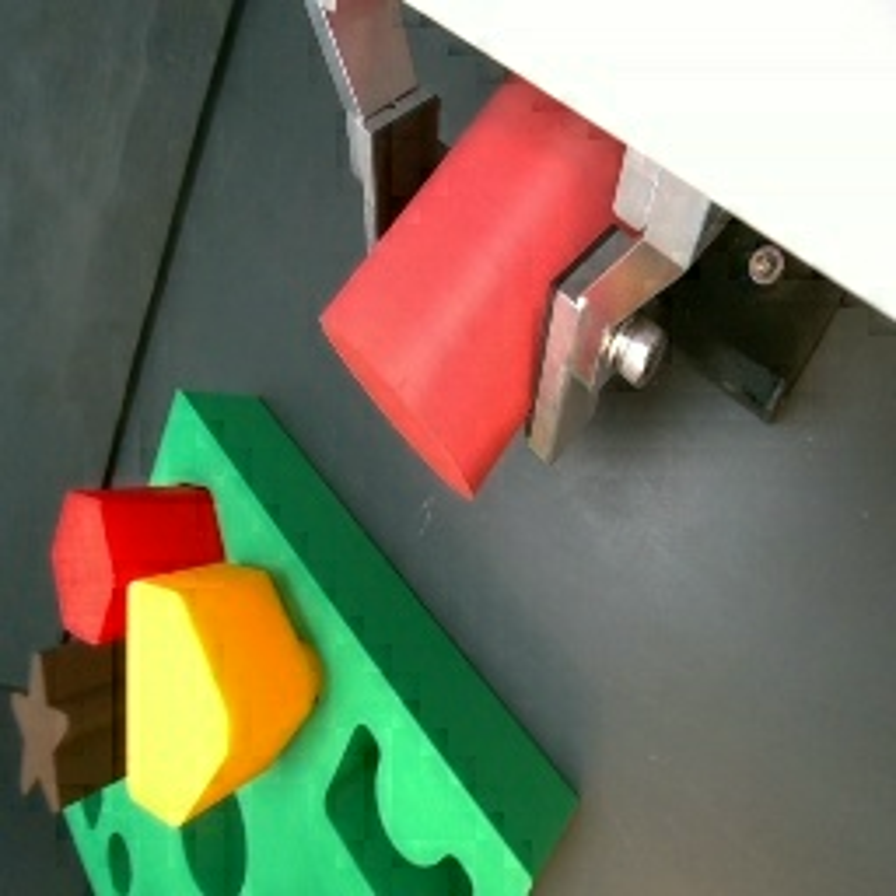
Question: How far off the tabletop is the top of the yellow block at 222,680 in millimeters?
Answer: 100 mm

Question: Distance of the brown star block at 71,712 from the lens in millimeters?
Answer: 240 mm

